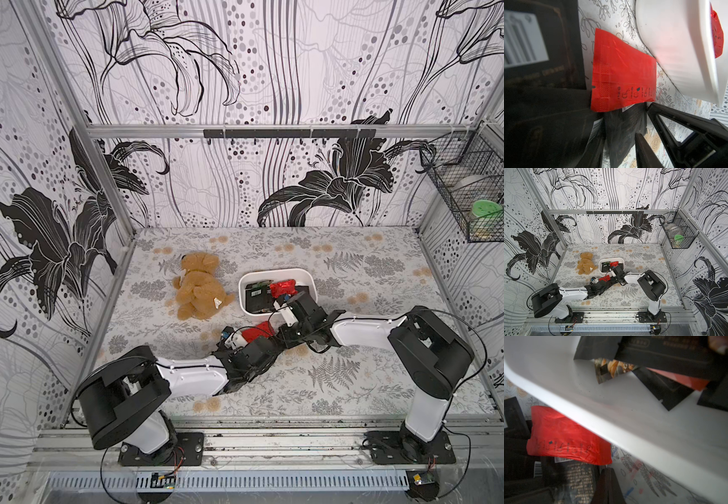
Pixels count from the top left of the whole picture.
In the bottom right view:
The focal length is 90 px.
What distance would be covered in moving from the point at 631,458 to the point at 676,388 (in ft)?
0.227

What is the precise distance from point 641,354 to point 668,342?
1.7cm

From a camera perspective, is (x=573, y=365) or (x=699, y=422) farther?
(x=573, y=365)

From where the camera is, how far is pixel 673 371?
0.066m

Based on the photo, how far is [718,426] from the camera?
0.249 ft

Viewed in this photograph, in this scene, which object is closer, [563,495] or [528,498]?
[528,498]

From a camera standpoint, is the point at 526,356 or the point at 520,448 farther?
the point at 520,448

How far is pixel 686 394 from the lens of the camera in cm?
7.9

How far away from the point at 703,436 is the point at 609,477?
0.079 metres

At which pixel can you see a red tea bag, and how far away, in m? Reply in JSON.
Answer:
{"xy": [564, 437], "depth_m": 0.085}

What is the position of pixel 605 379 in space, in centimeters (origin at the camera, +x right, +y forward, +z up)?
(-1.1, 9.5, 3.9)

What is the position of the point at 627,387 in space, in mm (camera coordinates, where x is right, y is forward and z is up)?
(11, 94, 30)

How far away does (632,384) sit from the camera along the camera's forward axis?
93mm

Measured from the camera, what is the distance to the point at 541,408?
0.093m

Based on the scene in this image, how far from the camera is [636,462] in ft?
0.304

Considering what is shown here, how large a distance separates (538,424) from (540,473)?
0.178 ft

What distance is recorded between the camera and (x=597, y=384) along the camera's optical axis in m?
0.103

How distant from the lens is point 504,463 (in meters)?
0.088
